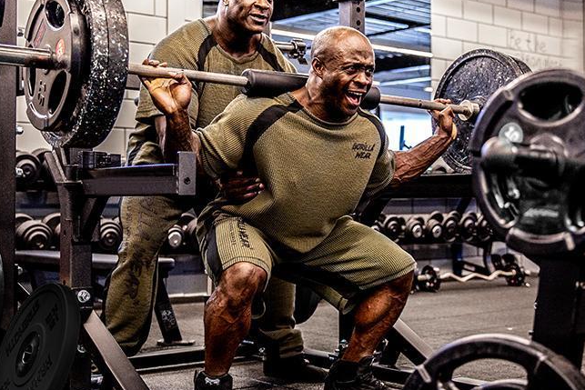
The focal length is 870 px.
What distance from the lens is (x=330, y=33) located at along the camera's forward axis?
240cm

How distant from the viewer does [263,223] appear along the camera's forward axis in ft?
7.91

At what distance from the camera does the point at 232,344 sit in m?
2.31

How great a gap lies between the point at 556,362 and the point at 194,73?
150 cm

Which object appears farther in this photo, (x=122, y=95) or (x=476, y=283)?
(x=476, y=283)

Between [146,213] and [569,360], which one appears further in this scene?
[146,213]

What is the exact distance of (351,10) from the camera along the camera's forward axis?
3.00m

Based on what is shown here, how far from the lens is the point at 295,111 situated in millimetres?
2407

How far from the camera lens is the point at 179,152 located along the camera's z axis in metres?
2.05

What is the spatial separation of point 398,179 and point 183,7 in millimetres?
3220

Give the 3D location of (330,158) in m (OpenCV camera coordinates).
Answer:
(0.11, -0.10, 2.42)

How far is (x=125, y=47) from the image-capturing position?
2143mm

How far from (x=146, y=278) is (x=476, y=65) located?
146cm

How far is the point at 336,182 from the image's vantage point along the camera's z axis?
7.98 feet

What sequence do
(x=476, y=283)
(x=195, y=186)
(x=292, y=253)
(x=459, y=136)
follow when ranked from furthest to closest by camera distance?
(x=476, y=283), (x=459, y=136), (x=292, y=253), (x=195, y=186)

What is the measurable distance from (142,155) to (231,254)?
2.61ft

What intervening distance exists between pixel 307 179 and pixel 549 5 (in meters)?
6.20

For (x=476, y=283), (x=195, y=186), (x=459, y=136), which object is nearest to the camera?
(x=195, y=186)

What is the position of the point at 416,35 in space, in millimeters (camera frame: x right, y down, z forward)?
(1182, -1529, 8258)

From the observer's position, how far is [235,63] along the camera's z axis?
2.92m

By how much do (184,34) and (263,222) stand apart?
82cm

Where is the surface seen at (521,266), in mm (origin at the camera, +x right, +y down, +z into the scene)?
(1883, 591, 7077)

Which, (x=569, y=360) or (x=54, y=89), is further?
(x=54, y=89)
